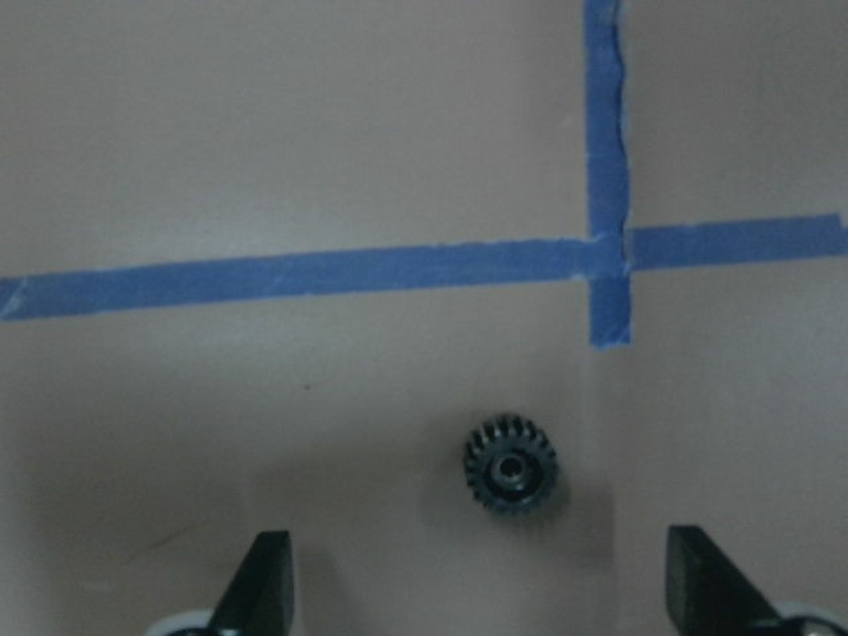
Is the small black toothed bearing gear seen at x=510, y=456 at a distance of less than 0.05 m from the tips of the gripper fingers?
yes
